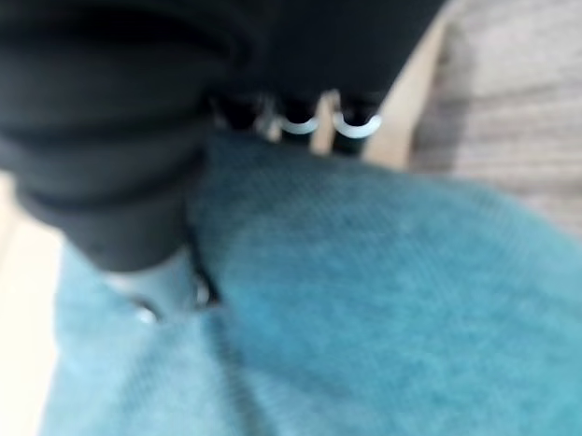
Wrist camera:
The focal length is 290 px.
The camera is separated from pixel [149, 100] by 0.053 meters.
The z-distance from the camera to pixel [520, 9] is 0.463 meters.
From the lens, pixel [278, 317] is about 0.108 meters away.
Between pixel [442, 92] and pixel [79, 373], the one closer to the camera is pixel [79, 373].
